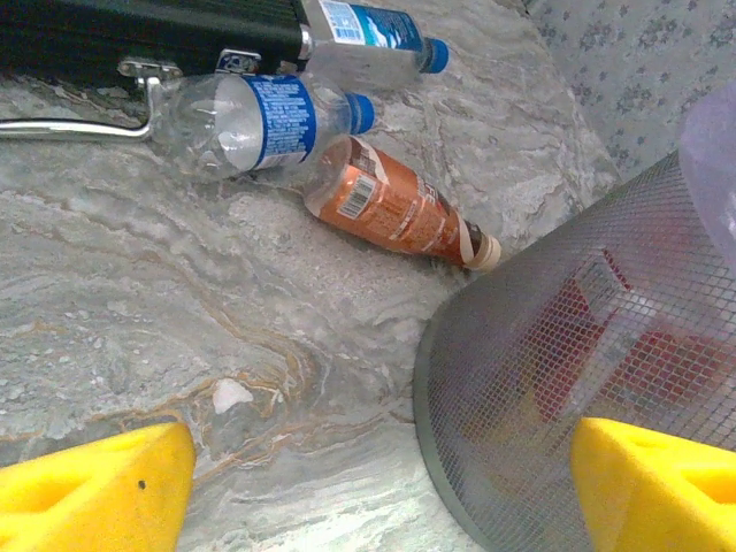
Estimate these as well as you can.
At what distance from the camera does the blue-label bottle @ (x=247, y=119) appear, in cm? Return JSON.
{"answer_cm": 26.0}
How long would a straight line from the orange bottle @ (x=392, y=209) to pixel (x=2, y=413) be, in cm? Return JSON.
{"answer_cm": 22.7}
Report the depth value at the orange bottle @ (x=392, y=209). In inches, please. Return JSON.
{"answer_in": 11.6}
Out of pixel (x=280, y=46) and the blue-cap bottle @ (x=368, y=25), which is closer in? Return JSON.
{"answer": "pixel (x=280, y=46)"}
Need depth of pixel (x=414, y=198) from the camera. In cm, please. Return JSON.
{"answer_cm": 30.1}
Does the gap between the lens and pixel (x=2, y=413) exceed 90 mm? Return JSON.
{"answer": true}
